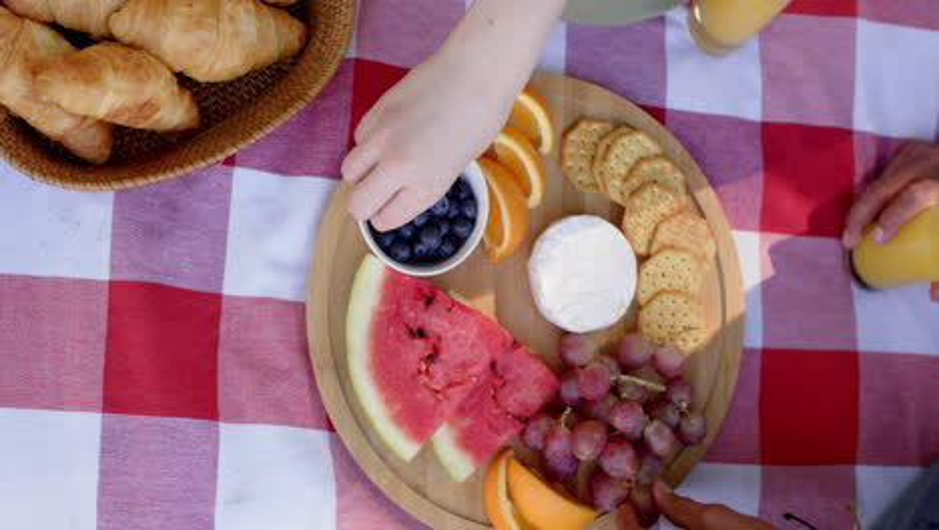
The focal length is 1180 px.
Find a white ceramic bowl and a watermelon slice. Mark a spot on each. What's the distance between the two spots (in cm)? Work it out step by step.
White ceramic bowl: pixel (468, 243), depth ≈ 93.7 cm
Watermelon slice: pixel (414, 354), depth ≈ 97.8 cm
Offset in the image plane ≈ 10.1 cm
Depth offset = 97.8 − 93.7 = 4.1 cm
Total distance = √(offset in the image plane² + depth offset²) = √(10.1² + 4.1²) = 10.9 cm
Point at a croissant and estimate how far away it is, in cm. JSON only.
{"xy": [119, 89], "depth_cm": 88.6}
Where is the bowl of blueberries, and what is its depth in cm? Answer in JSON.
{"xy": [436, 229], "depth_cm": 91.9}
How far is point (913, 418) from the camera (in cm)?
107.3
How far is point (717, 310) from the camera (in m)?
1.034
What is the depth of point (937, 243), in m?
0.996
